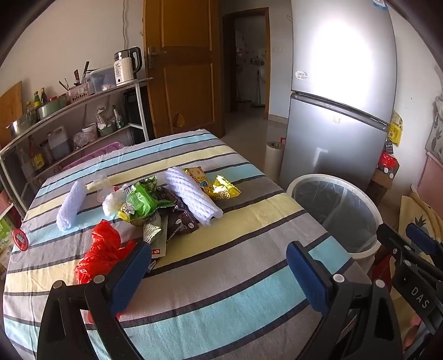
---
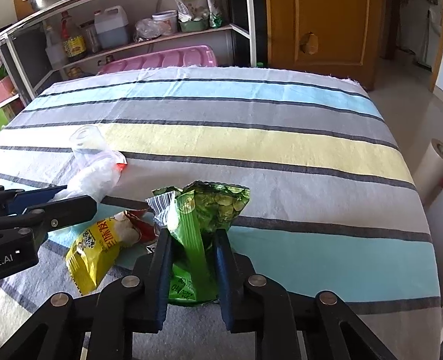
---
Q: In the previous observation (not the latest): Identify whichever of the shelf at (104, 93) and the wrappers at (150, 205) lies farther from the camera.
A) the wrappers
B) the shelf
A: B)
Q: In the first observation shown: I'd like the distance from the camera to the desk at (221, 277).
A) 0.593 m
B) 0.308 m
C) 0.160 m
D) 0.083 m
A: C)
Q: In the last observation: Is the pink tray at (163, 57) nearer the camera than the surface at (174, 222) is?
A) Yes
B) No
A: B)
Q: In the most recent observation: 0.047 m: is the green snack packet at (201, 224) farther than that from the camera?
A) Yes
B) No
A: A)
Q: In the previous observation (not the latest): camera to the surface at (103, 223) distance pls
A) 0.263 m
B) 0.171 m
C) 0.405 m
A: B)
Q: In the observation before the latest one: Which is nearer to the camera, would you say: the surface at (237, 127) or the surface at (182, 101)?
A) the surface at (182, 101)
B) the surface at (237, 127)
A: A)
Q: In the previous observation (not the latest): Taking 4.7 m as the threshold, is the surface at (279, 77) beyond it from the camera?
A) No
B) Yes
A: A)
